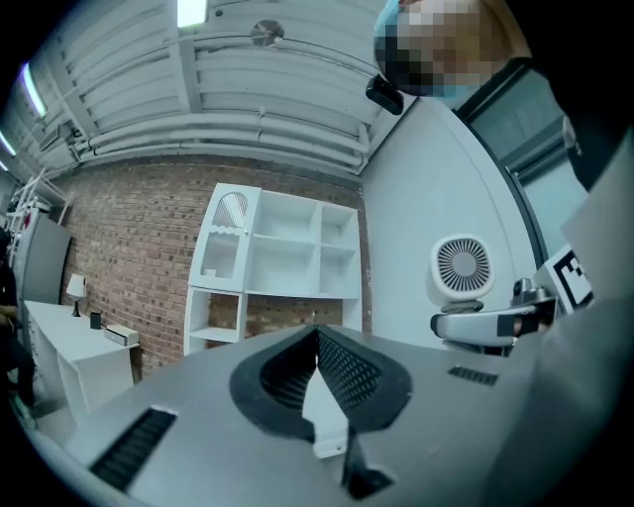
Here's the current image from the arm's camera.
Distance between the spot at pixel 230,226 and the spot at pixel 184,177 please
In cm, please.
Best guess: 98.7 cm.
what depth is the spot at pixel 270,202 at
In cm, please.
Maybe 101.5 cm.
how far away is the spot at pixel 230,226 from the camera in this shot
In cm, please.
Its depth is about 78.3 cm.
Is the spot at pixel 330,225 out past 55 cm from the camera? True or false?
True.
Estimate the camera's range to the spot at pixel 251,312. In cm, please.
96.8 cm from the camera.
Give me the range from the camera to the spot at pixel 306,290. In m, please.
Maybe 1.004 m.
